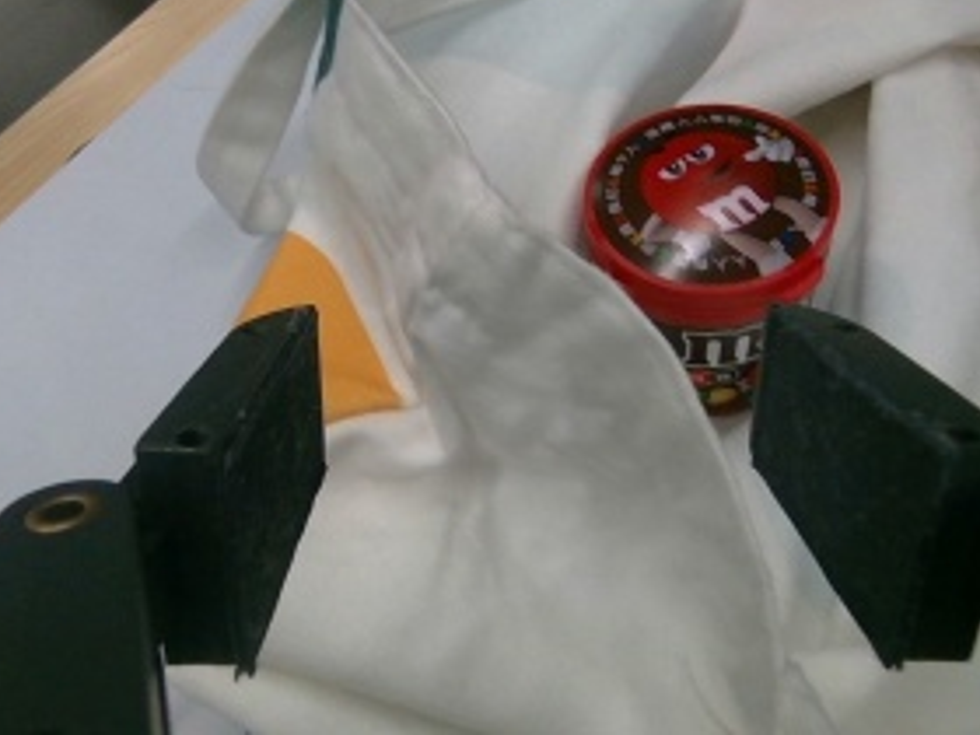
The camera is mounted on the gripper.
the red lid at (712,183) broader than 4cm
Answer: yes
